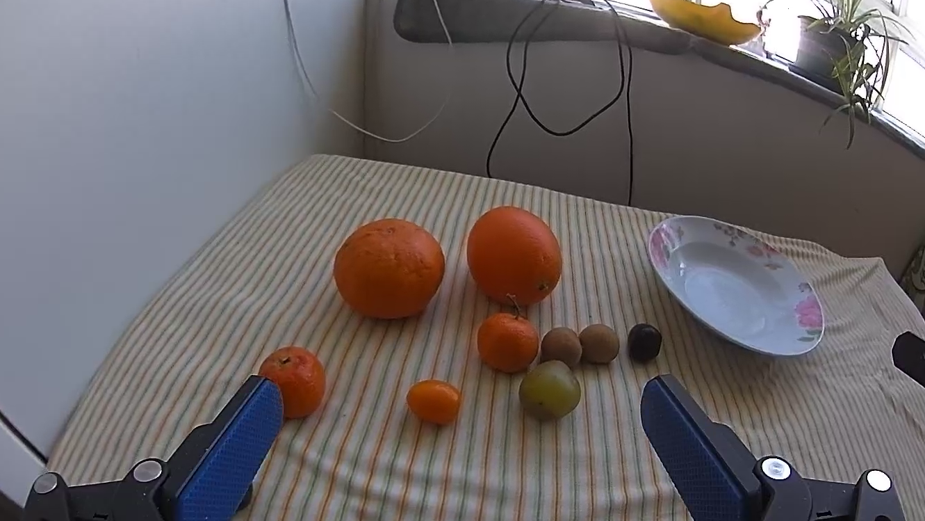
Q: Compared with panning left, does panning the camera right carry more or less chance of the small orange fruit at pixel <295, 371> blocking the middle of the view?
A: Less.
Q: If the camera pans right, does the small orange fruit at pixel <295, 371> leave the frame earlier or later than whatever is at the centre right now?
A: Earlier.
